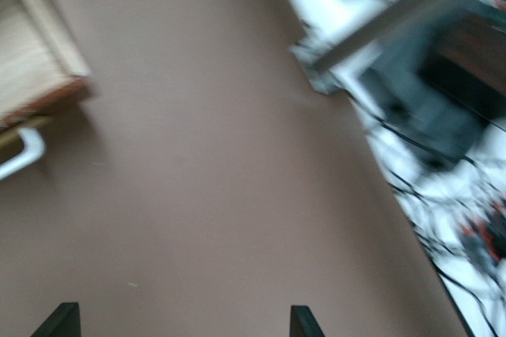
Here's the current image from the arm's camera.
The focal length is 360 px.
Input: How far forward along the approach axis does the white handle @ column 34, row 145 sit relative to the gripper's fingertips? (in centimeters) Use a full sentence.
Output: The gripper's remaining advance to be level with the white handle @ column 34, row 145 is 24.6 centimeters.
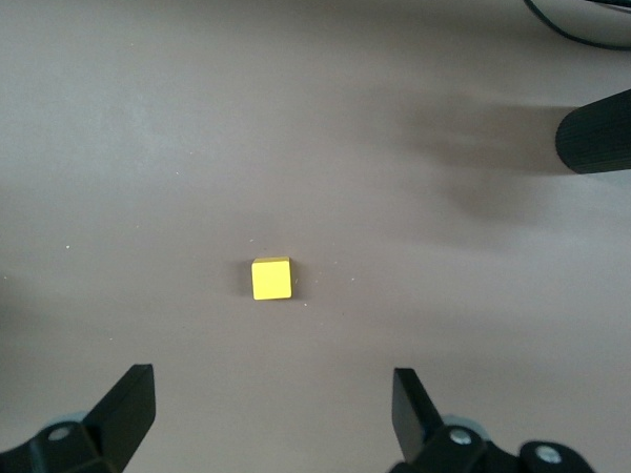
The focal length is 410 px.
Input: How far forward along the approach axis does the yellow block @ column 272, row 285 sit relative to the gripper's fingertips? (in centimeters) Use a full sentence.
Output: The gripper's remaining advance to be level with the yellow block @ column 272, row 285 is 37.0 centimeters.
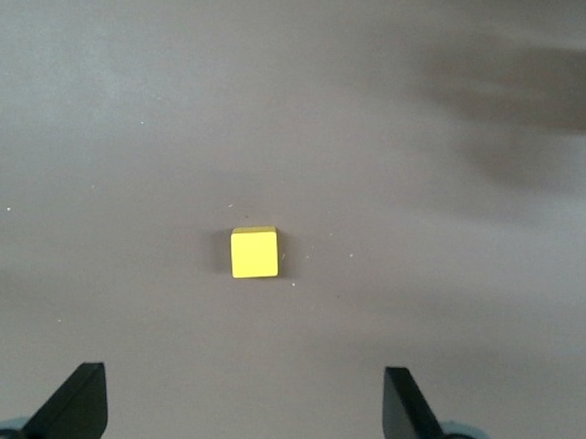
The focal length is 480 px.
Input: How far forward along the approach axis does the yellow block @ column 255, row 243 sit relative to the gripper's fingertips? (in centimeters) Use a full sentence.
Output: The gripper's remaining advance to be level with the yellow block @ column 255, row 243 is 35.3 centimeters.
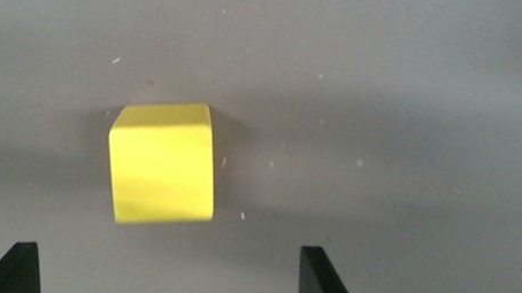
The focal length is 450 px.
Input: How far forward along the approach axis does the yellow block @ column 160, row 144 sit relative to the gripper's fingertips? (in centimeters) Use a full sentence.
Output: The gripper's remaining advance to be level with the yellow block @ column 160, row 144 is 5.4 centimeters.
